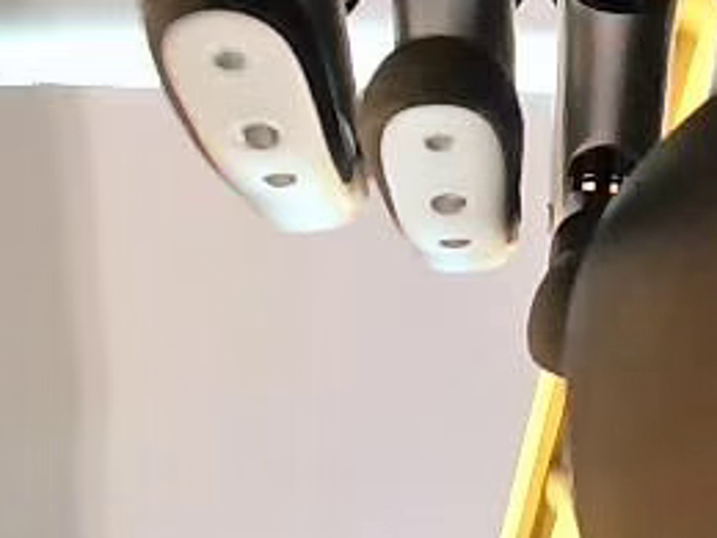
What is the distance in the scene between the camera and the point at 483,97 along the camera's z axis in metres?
0.10

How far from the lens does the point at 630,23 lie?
0.377 feet

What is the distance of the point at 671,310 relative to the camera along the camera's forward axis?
76mm

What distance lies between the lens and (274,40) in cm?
9.4

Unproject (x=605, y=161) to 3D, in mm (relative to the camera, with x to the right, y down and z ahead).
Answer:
(38, -17, 125)

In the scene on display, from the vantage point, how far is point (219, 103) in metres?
0.10

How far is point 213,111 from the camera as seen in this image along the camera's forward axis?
0.349 ft

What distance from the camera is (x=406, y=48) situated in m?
0.10

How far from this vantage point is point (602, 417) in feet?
0.27

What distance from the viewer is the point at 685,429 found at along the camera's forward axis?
0.246 ft
